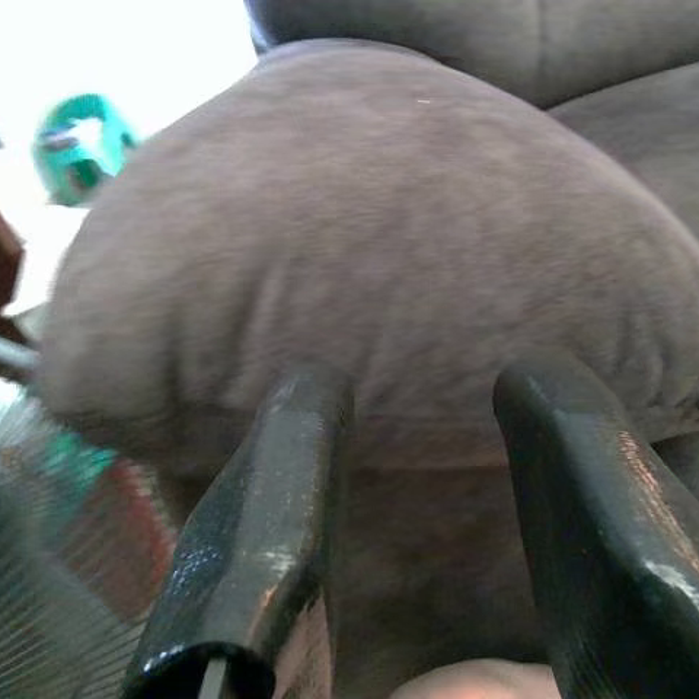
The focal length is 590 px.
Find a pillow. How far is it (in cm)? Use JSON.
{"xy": [364, 211], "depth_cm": 17.1}
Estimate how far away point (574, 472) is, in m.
0.065
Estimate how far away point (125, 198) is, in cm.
19.4
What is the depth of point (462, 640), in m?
0.312
